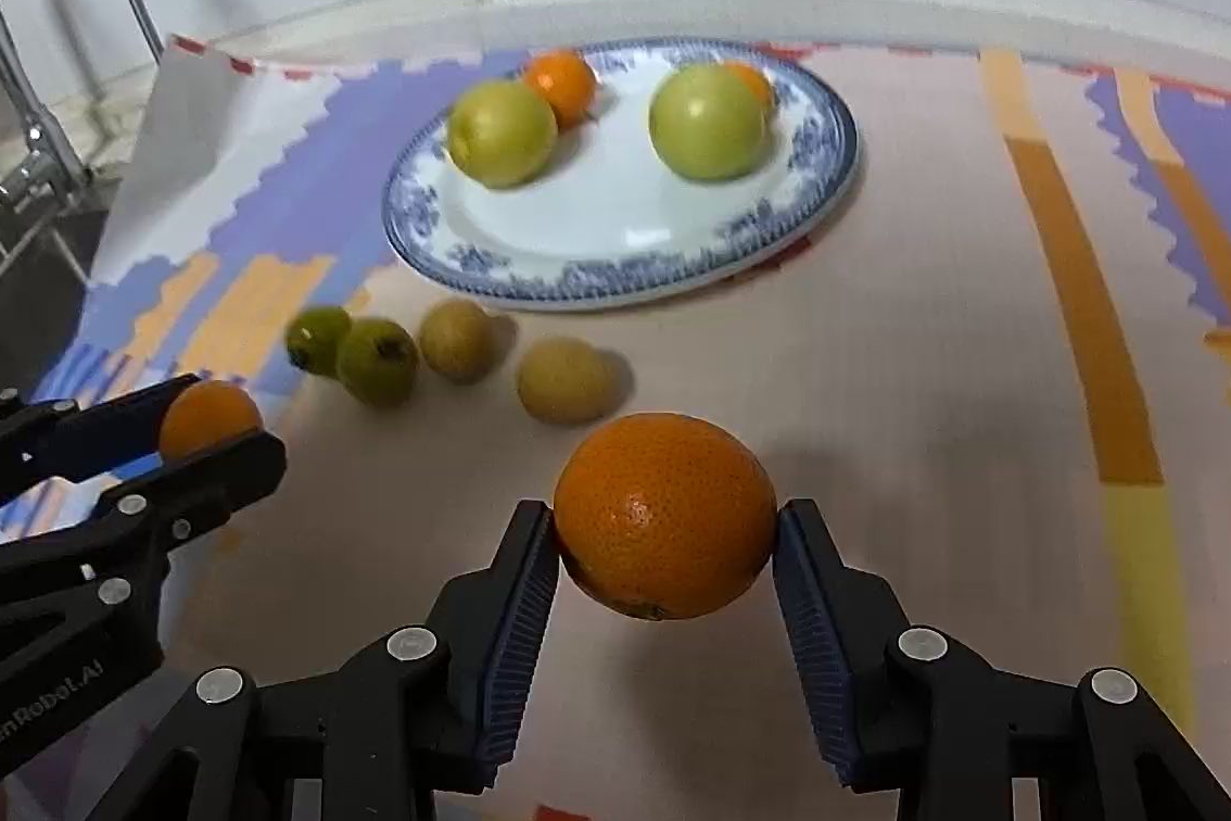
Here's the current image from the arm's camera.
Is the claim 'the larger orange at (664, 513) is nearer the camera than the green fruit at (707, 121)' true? Yes
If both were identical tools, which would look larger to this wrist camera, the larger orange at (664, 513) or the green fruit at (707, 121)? The larger orange
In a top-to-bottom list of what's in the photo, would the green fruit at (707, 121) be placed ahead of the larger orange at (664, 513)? Yes
